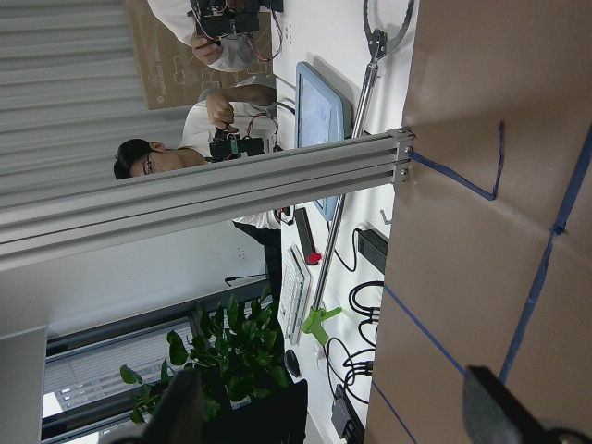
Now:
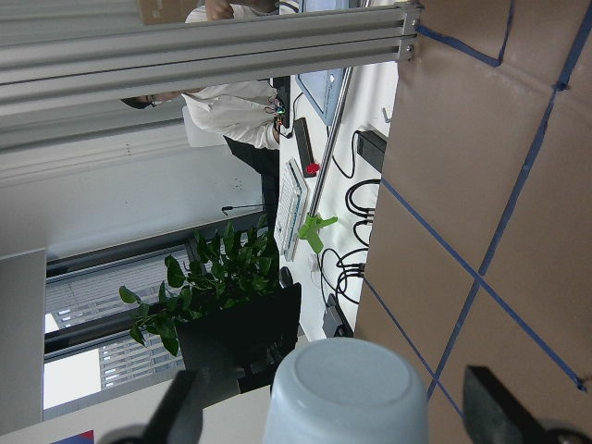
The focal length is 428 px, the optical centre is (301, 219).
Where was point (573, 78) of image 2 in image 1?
[569, 223]
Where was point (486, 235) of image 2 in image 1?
[496, 360]
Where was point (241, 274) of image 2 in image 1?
[246, 348]
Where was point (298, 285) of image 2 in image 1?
[304, 382]
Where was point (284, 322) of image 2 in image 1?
[291, 421]
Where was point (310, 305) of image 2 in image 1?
[317, 394]
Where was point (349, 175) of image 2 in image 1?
[351, 268]
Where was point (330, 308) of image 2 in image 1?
[339, 400]
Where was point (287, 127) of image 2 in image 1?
[287, 214]
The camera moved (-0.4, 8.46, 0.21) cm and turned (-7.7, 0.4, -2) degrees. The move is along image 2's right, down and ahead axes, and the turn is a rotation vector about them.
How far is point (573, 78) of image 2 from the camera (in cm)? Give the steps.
Match in image 1: (569, 223)
Lens distortion: small
With the camera's turn undone = (569, 223) rotated by (7.7, -0.4, 2) degrees = (567, 175)
Parallax in y = 175 - 78 = 97 px
Pixels from centre = 175 - 219 = -44 px
Depth = (focal length * move down - pixels from centre * move ahead) / parallax = (428 * 8.46 - (-44) * 0.21) / 97 = (3620.88 - (-9.24)) / 97 = 3630.12 / 97 = 37.4 cm
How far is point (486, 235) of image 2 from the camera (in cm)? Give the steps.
Match in image 1: (496, 360)
Lens distortion: small
With the camera's turn undone = (496, 360) rotated by (7.7, -0.4, 2) degrees = (482, 305)
Parallax in y = 305 - 235 = 70 px
Pixels from centre = 305 - 219 = 86 px
Depth = (focal length * move down - pixels from centre * move ahead) / parallax = (428 * 8.46 - 86 * 0.21) / 70 = (3620.88 - 18.06) / 70 = 3602.82 / 70 = 51.5 cm
